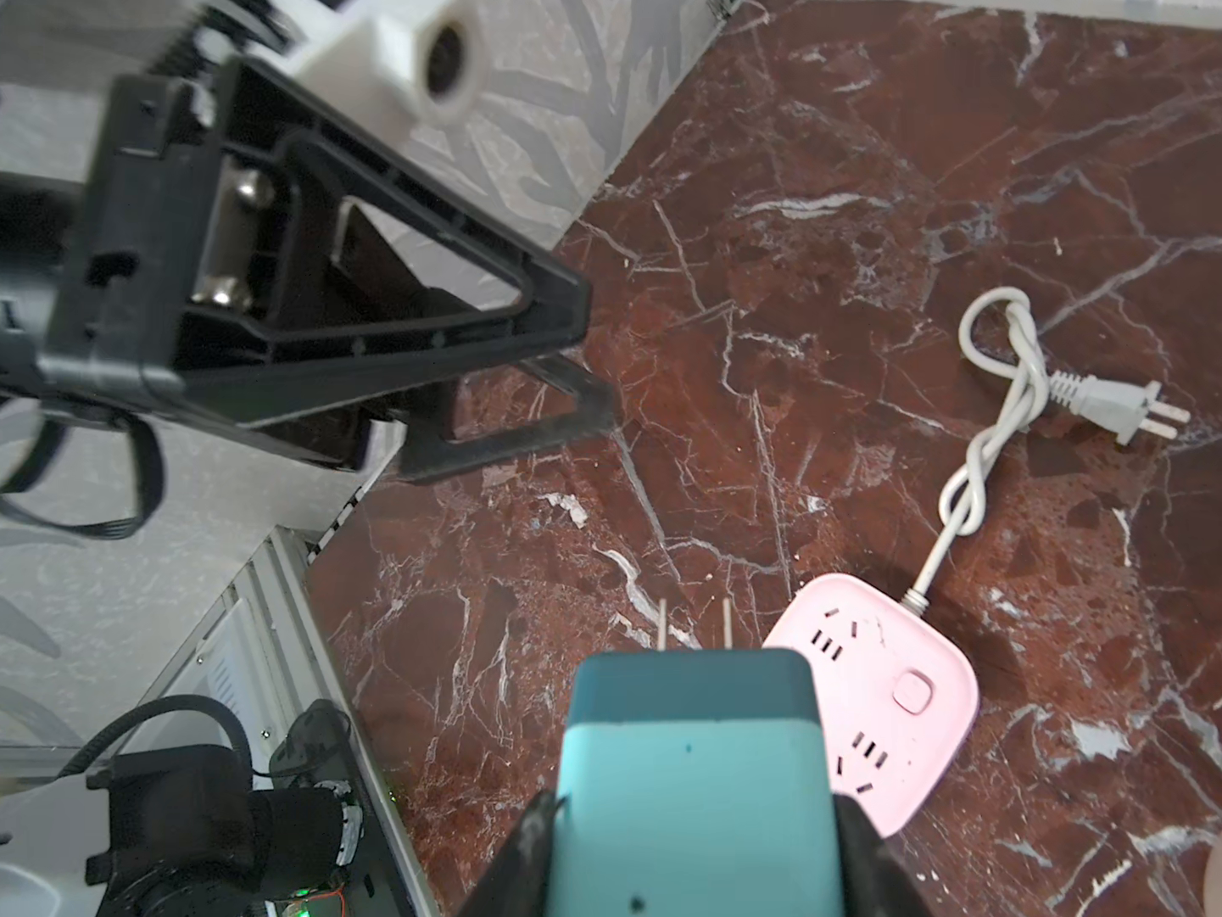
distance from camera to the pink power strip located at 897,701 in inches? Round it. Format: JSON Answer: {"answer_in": 11}
